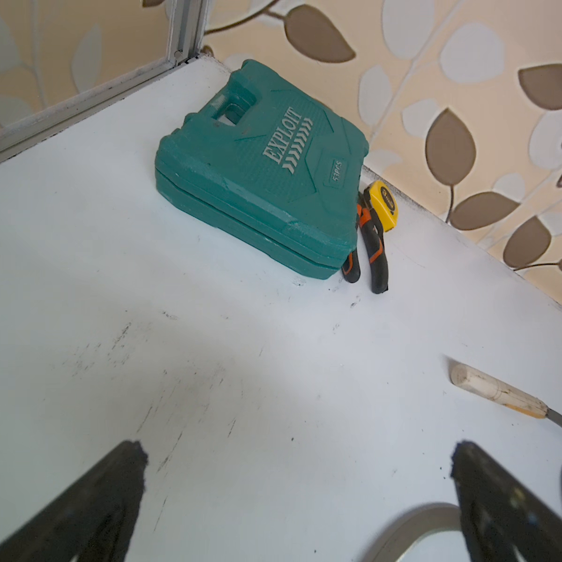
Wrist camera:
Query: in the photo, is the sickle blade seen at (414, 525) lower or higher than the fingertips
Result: The sickle blade seen at (414, 525) is lower in the photo.
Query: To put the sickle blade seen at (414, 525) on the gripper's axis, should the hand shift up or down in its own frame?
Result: To aim directly at the sickle blade seen at (414, 525), the end effector must shift, in its own frame, down.
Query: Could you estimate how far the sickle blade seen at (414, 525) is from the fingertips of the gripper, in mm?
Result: The sickle blade seen at (414, 525) is 210 mm away.
